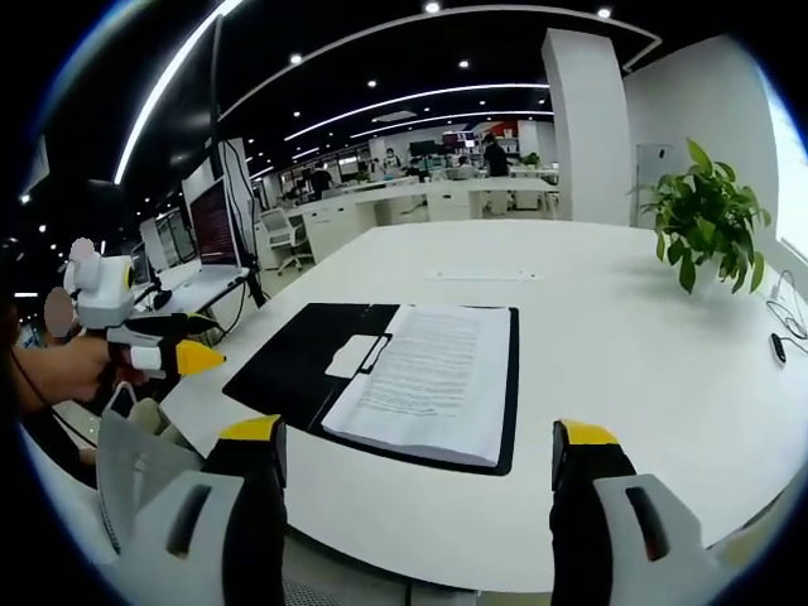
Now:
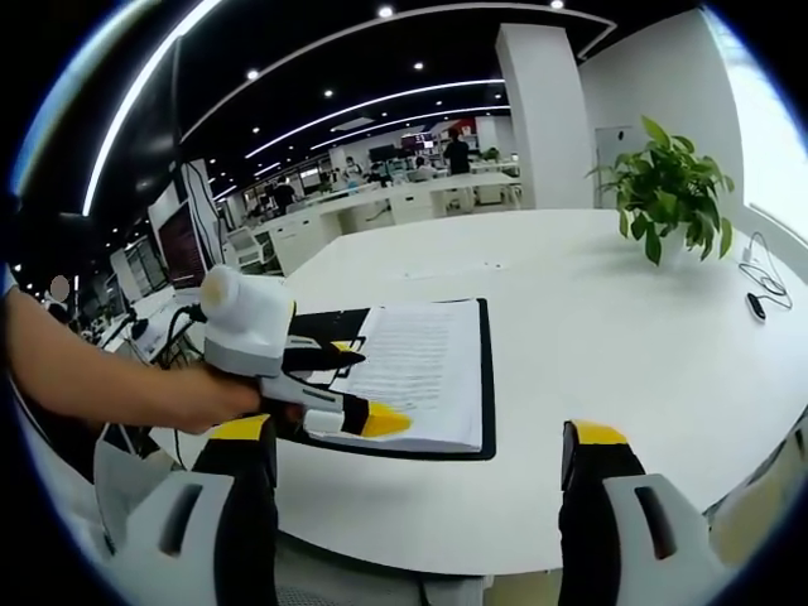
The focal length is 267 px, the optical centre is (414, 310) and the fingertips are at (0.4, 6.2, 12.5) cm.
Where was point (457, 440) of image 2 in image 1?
[475, 452]
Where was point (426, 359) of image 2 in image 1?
[451, 364]
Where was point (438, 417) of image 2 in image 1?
[458, 426]
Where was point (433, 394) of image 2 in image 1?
[456, 402]
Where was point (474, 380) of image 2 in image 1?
[498, 392]
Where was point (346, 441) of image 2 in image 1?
[363, 440]
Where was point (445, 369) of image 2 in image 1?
[469, 377]
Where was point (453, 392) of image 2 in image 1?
[476, 402]
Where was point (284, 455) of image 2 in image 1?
[297, 448]
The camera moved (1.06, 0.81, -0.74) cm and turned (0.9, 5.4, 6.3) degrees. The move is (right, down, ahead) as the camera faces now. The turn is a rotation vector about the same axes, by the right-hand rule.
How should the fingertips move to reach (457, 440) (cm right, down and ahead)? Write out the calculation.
In image 1: (475, 452)
Lens distortion: too large to triangulate
Estimated depth ≈ 25.0 cm
Right of the camera ≈ 4.5 cm
Down from the camera ≈ 13.4 cm
From the fingertips = (right, down, depth) − fingertips = (4.5, 13.4, 25.0) − (0.4, 6.2, 12.5) = (4.1, 7.2, 12.5) cm
Between the fingers? no
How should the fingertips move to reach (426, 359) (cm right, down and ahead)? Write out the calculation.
In image 1: (451, 364)
Lens distortion: small
With the camera's turn undone = (451, 364) rotated by (-0.9, -5.4, -6.3) degrees = (432, 365)
Shift in x = 432 − 426 = 6 px, too small to triangulate
Estimated depth ≈ 37.7 cm
Right of the camera = (x − centre x) × depth / focal length = (426 − 414) × 37.7 / 267 = 1.7 cm
Down from the camera = (y − centre y) × depth / focal length = (359 − 310) × 37.7 / 267 = 6.9 cm
From the fingertips = (right, down, depth) − fingertips = (1.7, 6.9, 37.7) − (0.4, 6.2, 12.5) = (1.3, 0.7, 25.2) cm
Between the fingers? no
